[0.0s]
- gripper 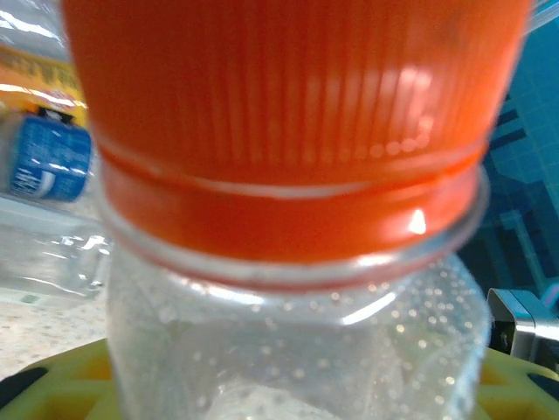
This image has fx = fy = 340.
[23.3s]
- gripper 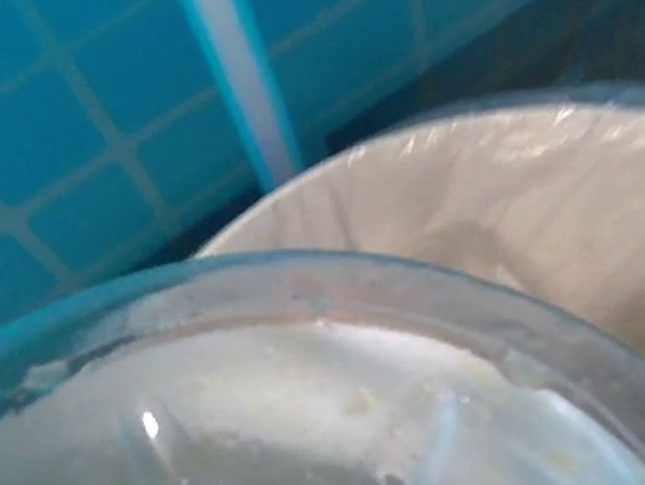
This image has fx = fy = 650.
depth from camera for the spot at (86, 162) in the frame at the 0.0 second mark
263 mm, roughly.
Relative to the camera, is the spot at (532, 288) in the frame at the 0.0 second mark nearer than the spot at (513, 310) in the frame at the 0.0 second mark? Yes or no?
No
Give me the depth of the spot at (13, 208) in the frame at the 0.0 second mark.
Depth: 201 mm.
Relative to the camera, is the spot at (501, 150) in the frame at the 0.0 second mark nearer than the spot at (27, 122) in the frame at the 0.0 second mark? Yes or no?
No
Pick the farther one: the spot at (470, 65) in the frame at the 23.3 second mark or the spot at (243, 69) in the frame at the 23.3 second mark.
The spot at (470, 65) in the frame at the 23.3 second mark is further away.
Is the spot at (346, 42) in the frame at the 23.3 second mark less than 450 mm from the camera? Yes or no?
Yes
